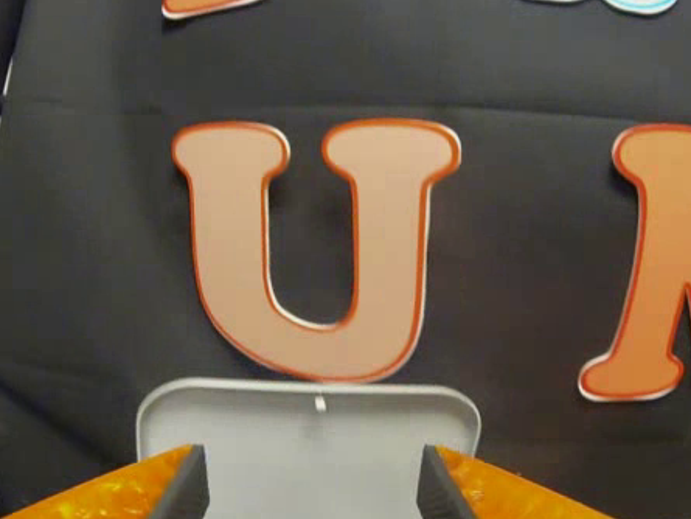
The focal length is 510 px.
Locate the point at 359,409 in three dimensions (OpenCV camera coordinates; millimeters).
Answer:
(10, 105, 293)

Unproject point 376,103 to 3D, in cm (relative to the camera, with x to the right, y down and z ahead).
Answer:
(3.8, -20.2, 54.2)

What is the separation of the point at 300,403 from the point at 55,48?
70.3 cm

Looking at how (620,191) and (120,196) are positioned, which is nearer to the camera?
(620,191)

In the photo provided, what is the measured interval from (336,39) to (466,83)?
0.580ft

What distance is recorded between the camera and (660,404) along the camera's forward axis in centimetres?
48.5

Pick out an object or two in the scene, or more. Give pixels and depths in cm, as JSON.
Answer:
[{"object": "lid", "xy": [312, 474], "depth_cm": 30.1}]

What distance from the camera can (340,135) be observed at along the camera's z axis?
522 millimetres

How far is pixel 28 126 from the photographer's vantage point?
2.003 feet

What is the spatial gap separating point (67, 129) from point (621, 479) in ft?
3.061

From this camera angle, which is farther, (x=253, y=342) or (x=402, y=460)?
(x=253, y=342)

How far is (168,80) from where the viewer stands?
0.620 metres

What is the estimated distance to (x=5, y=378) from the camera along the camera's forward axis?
0.613m

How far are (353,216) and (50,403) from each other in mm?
549

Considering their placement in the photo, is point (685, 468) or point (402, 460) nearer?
point (402, 460)

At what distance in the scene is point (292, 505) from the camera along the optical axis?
30.5cm

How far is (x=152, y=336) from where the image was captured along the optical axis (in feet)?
2.074

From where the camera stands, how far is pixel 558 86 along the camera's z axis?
19.15 inches
